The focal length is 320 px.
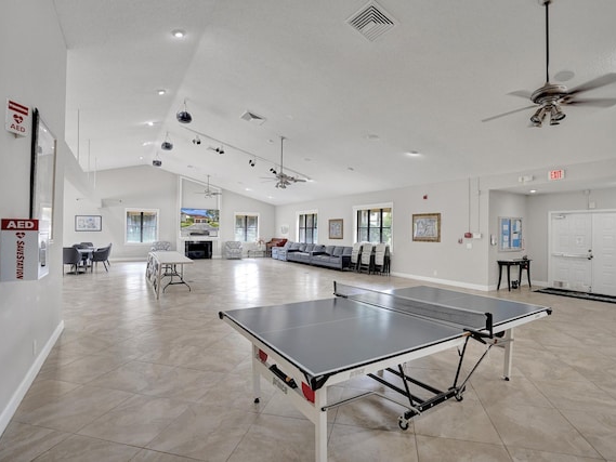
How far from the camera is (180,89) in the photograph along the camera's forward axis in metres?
5.92

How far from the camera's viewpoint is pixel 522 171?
6.38 m

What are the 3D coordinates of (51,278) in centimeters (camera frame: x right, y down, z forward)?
(-279, 52, 362)

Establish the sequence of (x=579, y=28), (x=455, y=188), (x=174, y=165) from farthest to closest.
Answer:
1. (x=174, y=165)
2. (x=455, y=188)
3. (x=579, y=28)

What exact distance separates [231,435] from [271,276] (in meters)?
7.26

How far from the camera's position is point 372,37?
3.52 m

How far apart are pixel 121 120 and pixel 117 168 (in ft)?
24.0

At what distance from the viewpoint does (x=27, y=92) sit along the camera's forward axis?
257 cm

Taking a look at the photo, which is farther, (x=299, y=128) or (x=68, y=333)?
(x=299, y=128)

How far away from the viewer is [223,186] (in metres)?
14.9

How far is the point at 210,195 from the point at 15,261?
11804 mm

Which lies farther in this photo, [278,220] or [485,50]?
[278,220]

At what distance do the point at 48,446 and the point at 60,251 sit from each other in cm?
282

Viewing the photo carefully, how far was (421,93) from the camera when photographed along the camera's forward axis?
4432 mm

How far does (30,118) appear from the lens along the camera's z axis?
8.66ft

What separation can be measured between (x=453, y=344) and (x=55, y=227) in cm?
415

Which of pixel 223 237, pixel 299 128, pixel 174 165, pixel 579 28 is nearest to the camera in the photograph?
pixel 579 28

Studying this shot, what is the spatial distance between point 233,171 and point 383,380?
1020 centimetres

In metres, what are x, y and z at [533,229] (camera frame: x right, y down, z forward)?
(5.69, -0.03, 8.01)

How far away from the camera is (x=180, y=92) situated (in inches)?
239

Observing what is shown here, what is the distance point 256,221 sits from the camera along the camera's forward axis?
16035 mm

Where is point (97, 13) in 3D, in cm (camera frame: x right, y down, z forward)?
(-203, -211, 320)

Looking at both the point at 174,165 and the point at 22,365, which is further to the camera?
the point at 174,165
